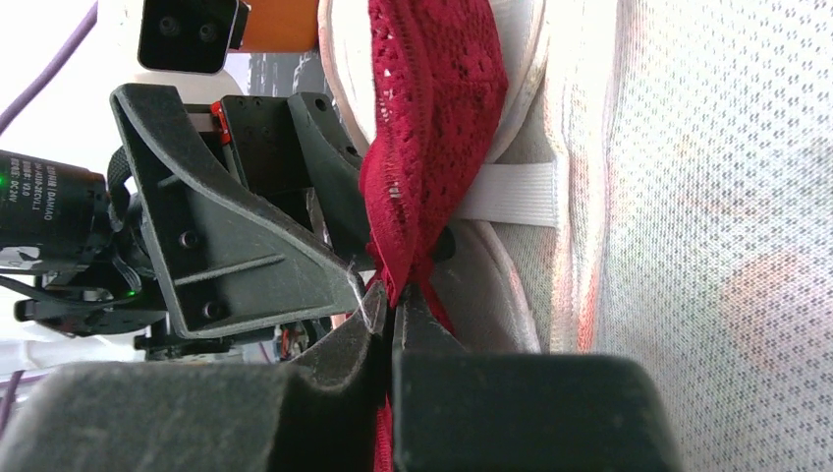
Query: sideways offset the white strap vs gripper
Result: Right 45 millimeters.
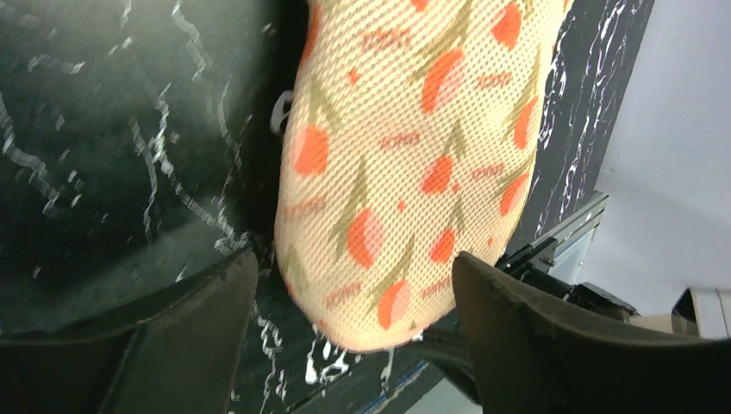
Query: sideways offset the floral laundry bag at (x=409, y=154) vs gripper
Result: Right 25 millimeters.
